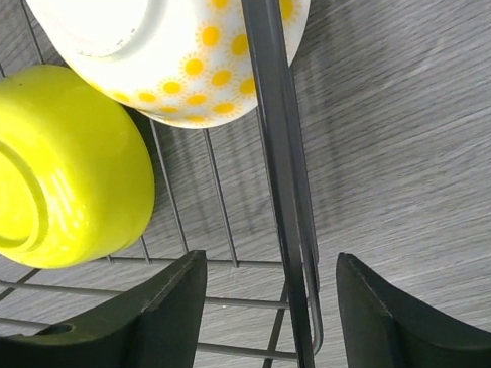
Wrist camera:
How far away along the pointing direction is the yellow-green bowl near column 54, row 180 from the gripper fingertips?
A: 2.1 centimetres B: 3.9 centimetres
-> B
How far to the left or right of where the gripper is pointing is the yellow-green bowl near column 54, row 180?
A: right: 9.6 centimetres B: left: 9.6 centimetres
-> B
